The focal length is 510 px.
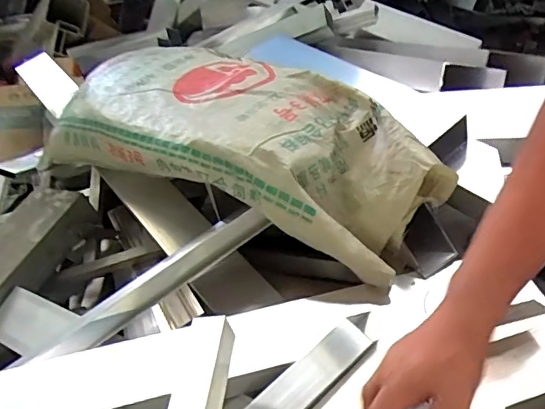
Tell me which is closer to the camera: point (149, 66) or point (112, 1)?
point (149, 66)

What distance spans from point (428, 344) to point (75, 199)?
36.36 inches

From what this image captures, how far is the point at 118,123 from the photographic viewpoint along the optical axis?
0.949 meters

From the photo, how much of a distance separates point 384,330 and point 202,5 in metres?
1.431

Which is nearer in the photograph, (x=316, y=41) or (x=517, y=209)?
(x=517, y=209)

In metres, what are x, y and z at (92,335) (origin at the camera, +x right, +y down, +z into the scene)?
(-0.277, 0.202, 0.804)

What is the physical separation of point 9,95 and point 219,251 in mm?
1060

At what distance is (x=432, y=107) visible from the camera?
1.073 m

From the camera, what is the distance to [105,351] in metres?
0.731

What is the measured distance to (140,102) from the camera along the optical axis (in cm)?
96.0

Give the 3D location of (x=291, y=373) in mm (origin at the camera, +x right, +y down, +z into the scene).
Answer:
(24, 211, 637)

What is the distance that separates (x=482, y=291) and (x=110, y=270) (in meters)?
0.900

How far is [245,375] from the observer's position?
2.254 feet

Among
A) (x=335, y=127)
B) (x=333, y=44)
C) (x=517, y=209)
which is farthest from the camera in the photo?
(x=333, y=44)

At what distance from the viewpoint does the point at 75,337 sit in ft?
2.611

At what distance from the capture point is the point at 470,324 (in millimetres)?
368

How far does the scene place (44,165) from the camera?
1.252 meters

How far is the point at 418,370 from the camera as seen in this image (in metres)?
0.384

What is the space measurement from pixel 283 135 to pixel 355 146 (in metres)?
0.130

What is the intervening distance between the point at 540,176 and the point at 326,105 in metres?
0.598

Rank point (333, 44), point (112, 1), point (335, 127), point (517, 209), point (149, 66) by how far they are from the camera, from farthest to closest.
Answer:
point (112, 1) → point (333, 44) → point (149, 66) → point (335, 127) → point (517, 209)

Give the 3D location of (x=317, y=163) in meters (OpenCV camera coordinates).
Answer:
(0.069, -0.062, 0.782)

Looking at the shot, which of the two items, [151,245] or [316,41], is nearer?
[151,245]
